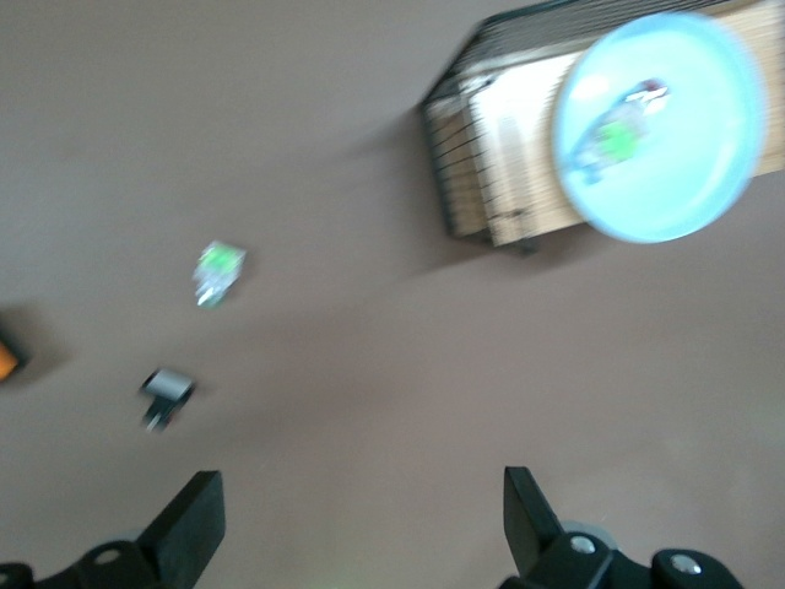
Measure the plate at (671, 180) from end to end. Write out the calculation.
Physical size ≈ 19.5 cm
Endpoints: (560, 178), (760, 78)
Size in the image = sqrt((760 - 560)^2 + (178 - 78)^2) = 224 px
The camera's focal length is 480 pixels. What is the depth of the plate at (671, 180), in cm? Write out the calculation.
Distance from the camera = focal length * physical size / size in the image = 480 * 19.5 / 224 = 41.8 cm
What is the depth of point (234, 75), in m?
0.514
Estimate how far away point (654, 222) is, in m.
0.421
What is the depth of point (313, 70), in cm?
52.3
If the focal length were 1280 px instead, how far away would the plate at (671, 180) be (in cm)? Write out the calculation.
Distance from the camera = focal length * physical size / size in the image = 1280 * 19.5 / 224 = 111.4 cm
